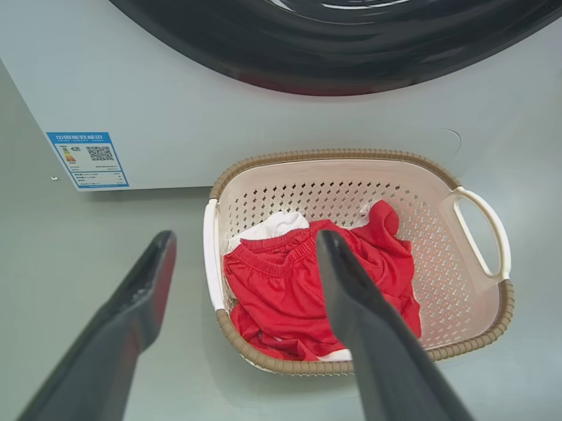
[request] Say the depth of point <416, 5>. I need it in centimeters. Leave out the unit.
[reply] 31.8
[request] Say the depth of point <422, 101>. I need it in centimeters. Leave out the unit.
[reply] 43.5
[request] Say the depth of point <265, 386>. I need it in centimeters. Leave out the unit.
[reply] 40.8
